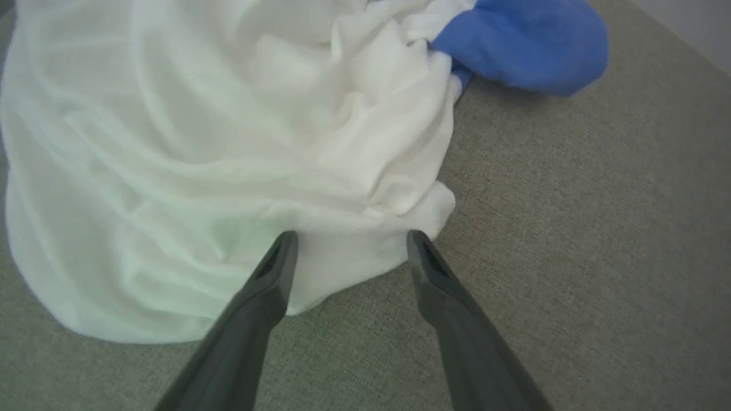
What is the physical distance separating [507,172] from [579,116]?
0.066m

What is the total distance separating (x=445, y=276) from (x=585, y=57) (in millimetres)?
125

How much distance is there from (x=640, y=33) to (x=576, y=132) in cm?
14.7

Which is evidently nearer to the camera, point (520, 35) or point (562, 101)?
point (520, 35)

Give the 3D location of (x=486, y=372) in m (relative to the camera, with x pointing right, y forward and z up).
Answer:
(0.032, 0.072, -0.045)

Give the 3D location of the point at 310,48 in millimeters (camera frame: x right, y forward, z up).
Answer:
(-36, 189, 102)

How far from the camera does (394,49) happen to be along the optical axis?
19.3cm

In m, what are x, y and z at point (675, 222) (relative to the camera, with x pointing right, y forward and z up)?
(0.181, 0.153, -0.013)

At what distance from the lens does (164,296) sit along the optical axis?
0.489 feet

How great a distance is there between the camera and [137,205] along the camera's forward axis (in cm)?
15.2

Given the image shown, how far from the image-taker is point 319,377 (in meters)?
0.122

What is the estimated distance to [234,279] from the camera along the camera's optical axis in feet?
0.478

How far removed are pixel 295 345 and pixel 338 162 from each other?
0.100m

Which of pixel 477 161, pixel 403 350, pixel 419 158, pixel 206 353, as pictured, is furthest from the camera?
pixel 419 158

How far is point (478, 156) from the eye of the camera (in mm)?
148

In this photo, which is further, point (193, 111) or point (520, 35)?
point (193, 111)

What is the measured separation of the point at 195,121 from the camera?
0.165m

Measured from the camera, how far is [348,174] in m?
0.168

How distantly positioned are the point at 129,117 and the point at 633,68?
0.335m

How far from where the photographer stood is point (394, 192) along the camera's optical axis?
0.169m

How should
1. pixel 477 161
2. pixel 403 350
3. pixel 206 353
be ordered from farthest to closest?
pixel 477 161 > pixel 403 350 > pixel 206 353

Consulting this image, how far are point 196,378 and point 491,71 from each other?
169mm
